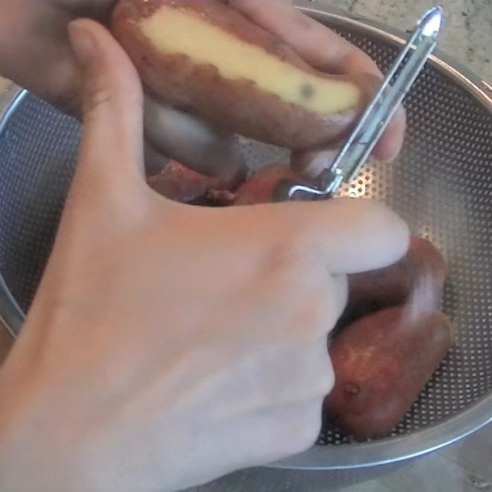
The sweet potato at <384, 368> sits 495 millimeters from the camera.
Depth-wise, pixel <336, 168> exceeds pixel <81, 201> by 65 millimeters.
With the vegetable peeler at <378, 110> set to zero depth, pixel <377, 190> sits at 183 millimeters.
The photo places pixel <178, 132> at a depth of 443 millimeters.
